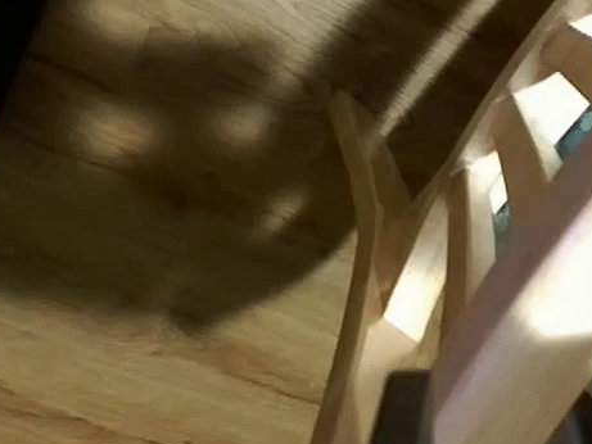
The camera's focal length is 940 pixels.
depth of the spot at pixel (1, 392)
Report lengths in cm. 121.6
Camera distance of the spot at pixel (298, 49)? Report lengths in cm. 106.7
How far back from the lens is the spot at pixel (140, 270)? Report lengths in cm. 115.8
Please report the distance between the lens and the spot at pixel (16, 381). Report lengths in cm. 121.2
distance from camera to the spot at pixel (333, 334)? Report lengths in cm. 117.0
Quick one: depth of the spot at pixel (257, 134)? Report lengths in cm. 109.8
